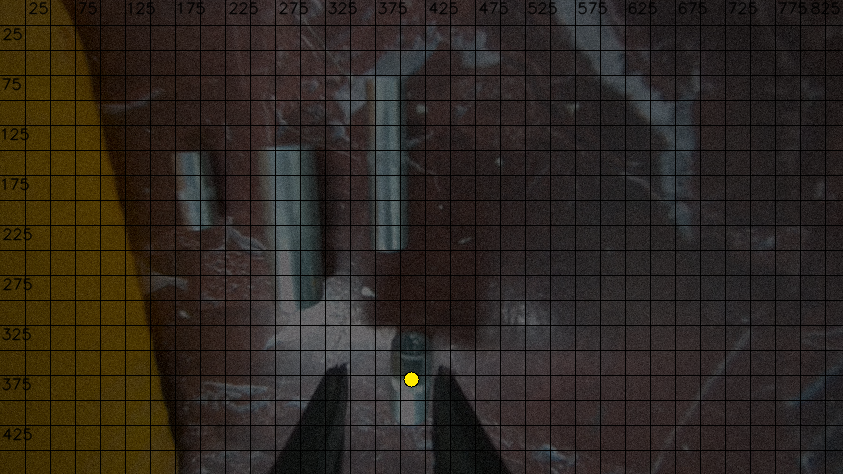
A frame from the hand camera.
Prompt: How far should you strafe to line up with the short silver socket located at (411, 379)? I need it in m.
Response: Right: 0.008m.

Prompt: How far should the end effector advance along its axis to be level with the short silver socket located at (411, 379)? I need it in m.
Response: 0.006m.

